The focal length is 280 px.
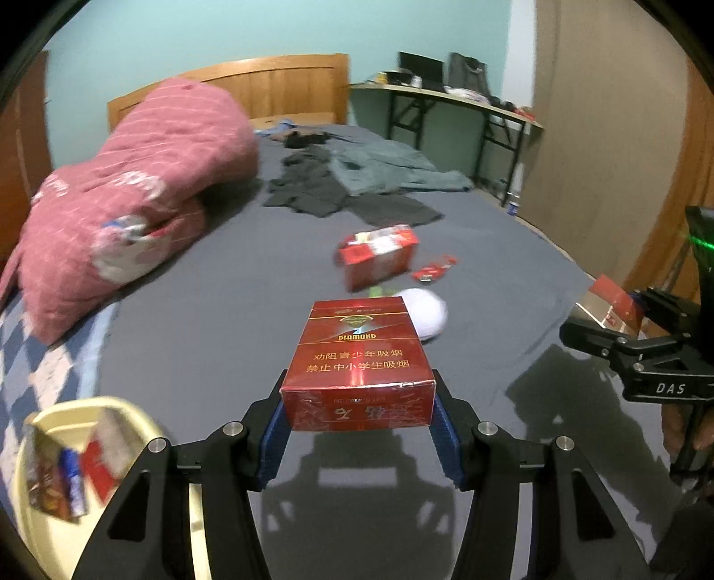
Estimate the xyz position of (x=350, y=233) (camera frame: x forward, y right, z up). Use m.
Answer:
(0.420, -0.014, 0.116)

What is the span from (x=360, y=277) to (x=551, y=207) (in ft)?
6.858

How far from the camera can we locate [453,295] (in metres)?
0.330

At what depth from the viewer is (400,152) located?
2.790ft

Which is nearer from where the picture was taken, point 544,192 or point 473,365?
point 473,365

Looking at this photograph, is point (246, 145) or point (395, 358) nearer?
point (395, 358)

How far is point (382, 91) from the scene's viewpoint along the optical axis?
1.466m

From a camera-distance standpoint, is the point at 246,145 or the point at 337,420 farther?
the point at 246,145

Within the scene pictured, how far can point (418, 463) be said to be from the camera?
18.5cm

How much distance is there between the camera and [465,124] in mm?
1903

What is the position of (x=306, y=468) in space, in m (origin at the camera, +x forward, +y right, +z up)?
(0.179, -0.040, -0.119)

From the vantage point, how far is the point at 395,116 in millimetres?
1587

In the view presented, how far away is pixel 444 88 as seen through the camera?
1.241 m

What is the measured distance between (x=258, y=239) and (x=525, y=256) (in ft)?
1.457

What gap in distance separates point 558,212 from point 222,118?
2132mm

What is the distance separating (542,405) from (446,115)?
2.361 m

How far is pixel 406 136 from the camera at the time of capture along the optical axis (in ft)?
5.342

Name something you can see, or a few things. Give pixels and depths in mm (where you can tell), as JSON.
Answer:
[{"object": "folding desk", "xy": [446, 96], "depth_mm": 1139}, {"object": "red Diamond cigarette pack", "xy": [357, 356], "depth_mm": 109}, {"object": "cream basin", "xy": [89, 403]}, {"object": "pink quilt", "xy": [134, 187]}]
